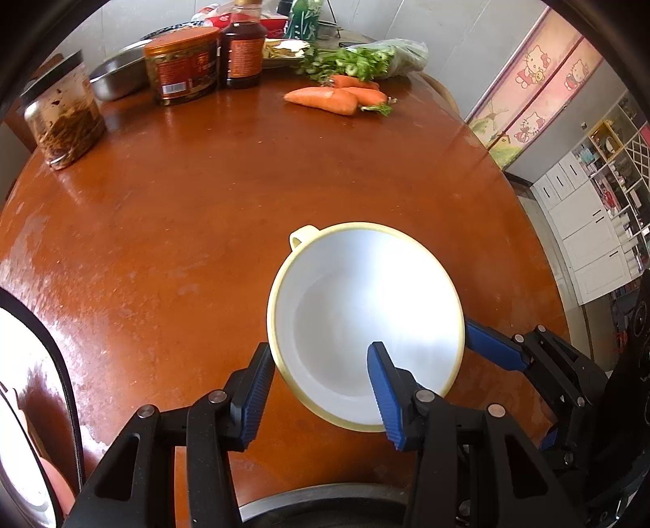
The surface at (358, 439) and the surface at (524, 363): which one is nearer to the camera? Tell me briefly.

That would be the surface at (524, 363).

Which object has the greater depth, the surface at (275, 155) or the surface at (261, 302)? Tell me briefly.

the surface at (275, 155)

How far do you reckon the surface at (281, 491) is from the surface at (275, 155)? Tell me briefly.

approx 0.27 metres

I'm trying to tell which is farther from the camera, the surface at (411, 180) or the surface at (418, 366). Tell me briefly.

The surface at (411, 180), by depth.

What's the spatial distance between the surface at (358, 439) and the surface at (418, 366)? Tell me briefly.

About 0.06 metres.

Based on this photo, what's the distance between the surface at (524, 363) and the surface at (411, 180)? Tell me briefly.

About 0.21 metres, straight-line.

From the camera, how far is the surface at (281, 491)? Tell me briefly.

Roughly 0.12 metres from the viewpoint.

